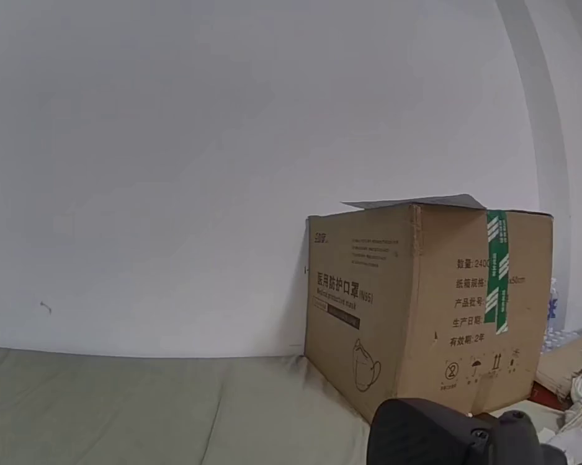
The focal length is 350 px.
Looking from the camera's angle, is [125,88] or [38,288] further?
[125,88]

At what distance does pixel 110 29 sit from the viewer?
41.32 inches

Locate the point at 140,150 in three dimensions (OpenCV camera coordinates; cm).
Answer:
(-49.3, -28.2, 108.5)

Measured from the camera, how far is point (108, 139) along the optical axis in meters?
1.050

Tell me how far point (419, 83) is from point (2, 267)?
6.004 ft

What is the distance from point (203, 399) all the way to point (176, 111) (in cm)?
92.4

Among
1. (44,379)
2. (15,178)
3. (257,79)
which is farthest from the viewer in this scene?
(257,79)

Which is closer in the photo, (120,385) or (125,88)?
(120,385)

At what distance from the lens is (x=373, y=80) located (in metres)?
1.370

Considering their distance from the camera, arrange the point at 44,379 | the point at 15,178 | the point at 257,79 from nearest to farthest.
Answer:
the point at 44,379
the point at 15,178
the point at 257,79

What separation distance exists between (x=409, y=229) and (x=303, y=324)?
0.675 m

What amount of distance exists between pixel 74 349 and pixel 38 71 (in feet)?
3.430

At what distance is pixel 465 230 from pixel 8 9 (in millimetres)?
1731

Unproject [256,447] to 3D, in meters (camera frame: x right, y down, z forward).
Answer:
(-0.040, 0.424, 0.619)

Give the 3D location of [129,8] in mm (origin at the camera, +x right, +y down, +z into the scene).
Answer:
(-547, -874, 1072)

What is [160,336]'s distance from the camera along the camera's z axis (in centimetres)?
110.2

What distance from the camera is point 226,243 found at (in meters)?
1.179

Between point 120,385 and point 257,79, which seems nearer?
point 120,385

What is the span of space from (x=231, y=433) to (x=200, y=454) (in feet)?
0.344

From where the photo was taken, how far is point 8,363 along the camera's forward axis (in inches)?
31.03

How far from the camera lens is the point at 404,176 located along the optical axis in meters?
1.402

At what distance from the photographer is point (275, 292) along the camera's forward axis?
1235 mm

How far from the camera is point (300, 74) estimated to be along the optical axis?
4.171 feet
